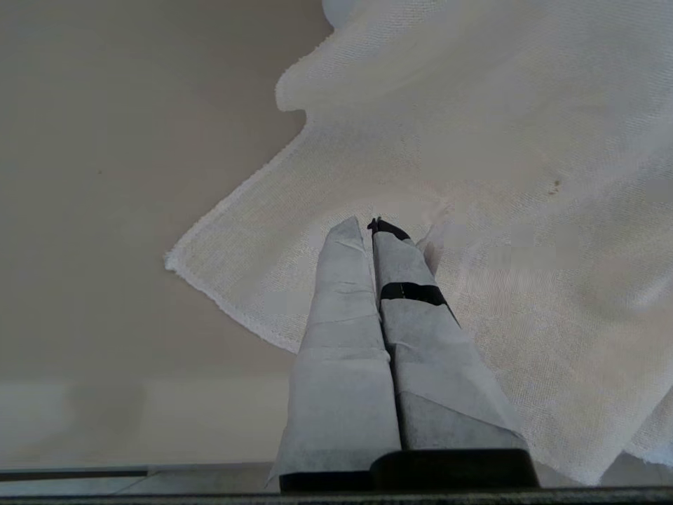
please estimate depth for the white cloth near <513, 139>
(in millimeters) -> 166 millimeters.
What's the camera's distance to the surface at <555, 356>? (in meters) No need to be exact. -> 0.17 meters.
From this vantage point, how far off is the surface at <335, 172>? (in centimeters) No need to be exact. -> 20 centimeters.
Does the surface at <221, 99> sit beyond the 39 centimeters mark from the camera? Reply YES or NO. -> NO.
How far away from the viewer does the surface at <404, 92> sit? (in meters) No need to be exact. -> 0.17 meters.
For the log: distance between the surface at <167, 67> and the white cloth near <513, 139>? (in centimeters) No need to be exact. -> 16 centimeters.
